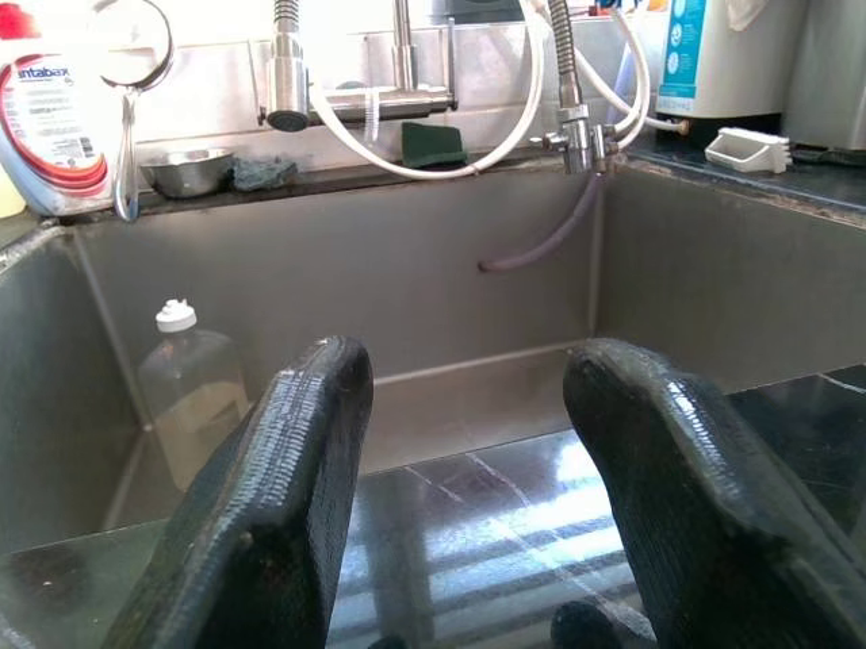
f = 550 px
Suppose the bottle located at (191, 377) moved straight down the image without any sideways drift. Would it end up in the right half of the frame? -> No.
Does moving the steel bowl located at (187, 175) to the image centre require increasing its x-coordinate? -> Yes.
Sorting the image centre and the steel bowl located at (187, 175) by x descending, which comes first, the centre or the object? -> The centre.
